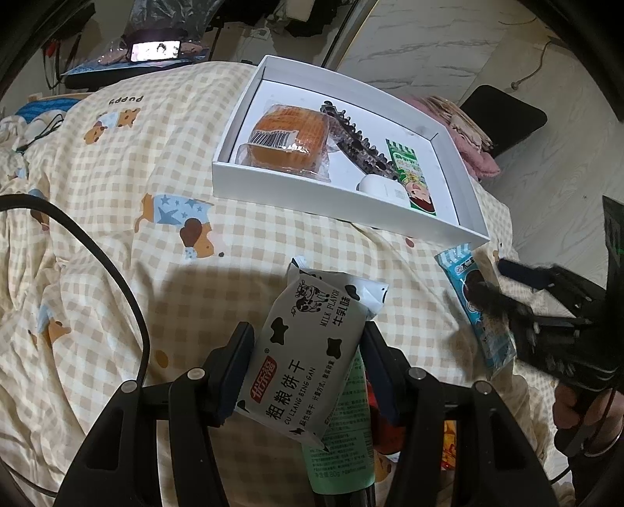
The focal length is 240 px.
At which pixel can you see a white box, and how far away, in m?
(296,187), 0.153 m

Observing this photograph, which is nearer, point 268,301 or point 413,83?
point 268,301

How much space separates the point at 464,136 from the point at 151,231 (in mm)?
803

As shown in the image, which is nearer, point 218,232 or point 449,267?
point 218,232

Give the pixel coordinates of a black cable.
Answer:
(117, 273)

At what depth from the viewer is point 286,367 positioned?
10.1 centimetres

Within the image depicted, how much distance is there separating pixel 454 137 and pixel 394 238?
55.6 centimetres

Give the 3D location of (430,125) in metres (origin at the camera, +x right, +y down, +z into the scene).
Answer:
(0.180, -0.203, 0.267)

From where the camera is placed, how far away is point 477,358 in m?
0.161

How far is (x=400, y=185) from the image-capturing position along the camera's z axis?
19.6 centimetres

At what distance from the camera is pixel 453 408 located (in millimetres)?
61

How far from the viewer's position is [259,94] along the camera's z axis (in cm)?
21.3

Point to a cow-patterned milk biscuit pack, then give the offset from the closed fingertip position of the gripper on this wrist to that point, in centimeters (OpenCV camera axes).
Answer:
(312, 308), offset (0.3, -1.5, -1.6)

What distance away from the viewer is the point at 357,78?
2.963ft

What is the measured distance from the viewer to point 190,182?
0.522 ft

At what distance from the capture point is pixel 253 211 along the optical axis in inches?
6.43

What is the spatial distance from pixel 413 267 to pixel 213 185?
0.170 m

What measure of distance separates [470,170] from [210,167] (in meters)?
0.746

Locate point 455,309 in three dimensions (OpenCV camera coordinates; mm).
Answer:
(129, 37, 175)

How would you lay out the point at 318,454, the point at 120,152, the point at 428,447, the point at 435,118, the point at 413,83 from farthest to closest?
the point at 413,83, the point at 435,118, the point at 120,152, the point at 318,454, the point at 428,447
